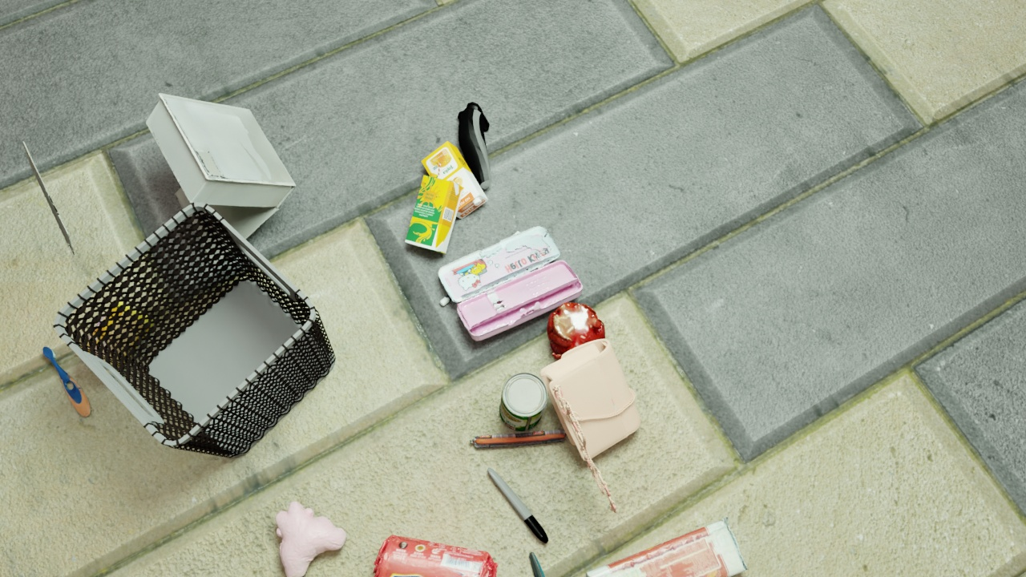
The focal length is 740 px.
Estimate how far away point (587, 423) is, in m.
0.989
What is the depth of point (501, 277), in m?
1.173
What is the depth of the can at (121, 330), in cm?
113.4
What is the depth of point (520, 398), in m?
1.063
